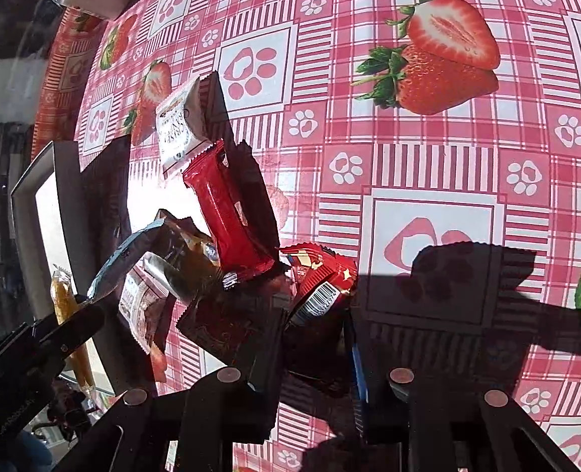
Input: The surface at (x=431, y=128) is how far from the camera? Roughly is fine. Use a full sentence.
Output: The distance between the lens and the surface at (x=431, y=128) is 13 cm.
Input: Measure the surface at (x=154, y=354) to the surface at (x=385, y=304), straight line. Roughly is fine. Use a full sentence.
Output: The estimated distance from the surface at (x=385, y=304) to the surface at (x=154, y=354) is 21 cm.
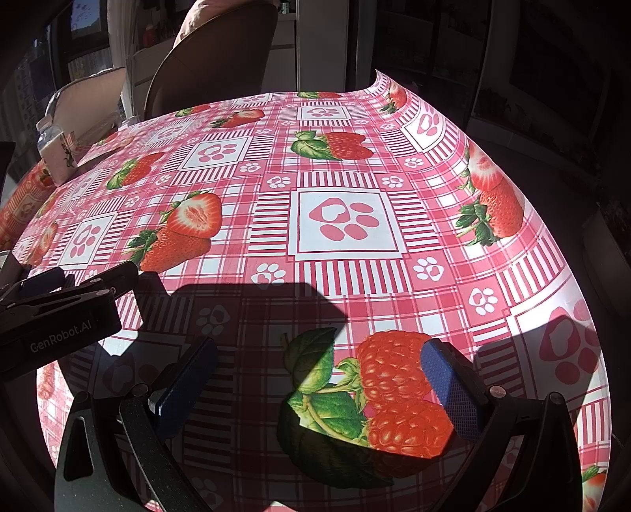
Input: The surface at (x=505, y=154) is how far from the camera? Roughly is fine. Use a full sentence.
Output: The distance between the lens and the surface at (x=505, y=154) is 161 cm.
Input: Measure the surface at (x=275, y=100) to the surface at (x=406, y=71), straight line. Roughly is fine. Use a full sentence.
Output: The estimated distance from the surface at (x=406, y=71) to the surface at (x=275, y=100) is 144 cm.
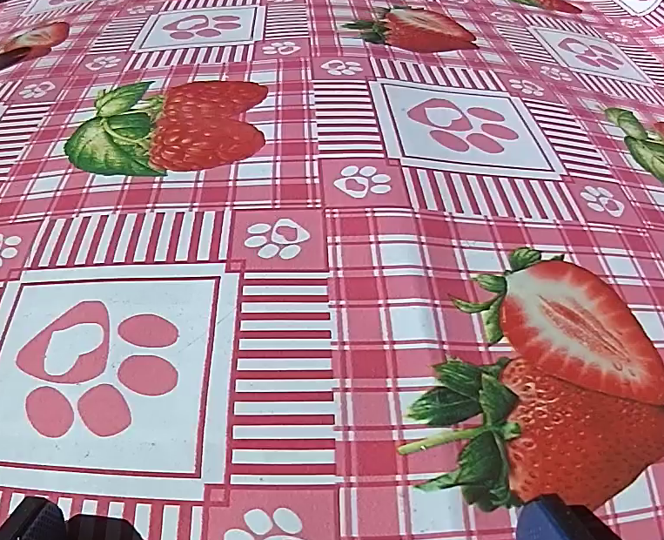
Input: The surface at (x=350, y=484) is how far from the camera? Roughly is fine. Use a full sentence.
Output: The distance between the lens and the surface at (x=350, y=484) is 12 cm.
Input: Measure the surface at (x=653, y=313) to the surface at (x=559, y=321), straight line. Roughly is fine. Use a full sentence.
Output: The estimated distance from the surface at (x=559, y=321) to the surface at (x=653, y=313) is 4 cm.
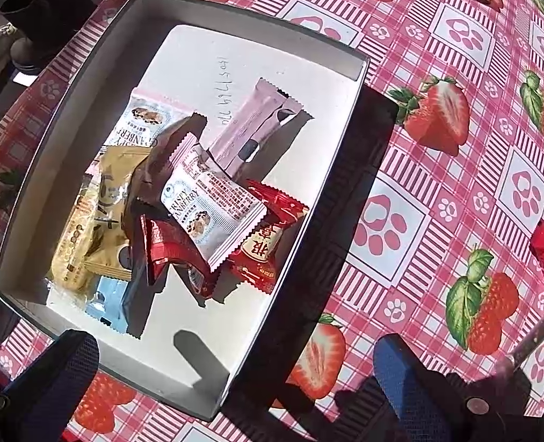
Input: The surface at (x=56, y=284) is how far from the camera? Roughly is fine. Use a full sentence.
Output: The distance between the lens and the surface at (x=56, y=284) is 20 cm.
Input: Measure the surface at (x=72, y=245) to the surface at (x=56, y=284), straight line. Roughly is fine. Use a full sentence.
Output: The estimated distance from the surface at (x=56, y=284) to the surface at (x=72, y=245) is 4 cm.
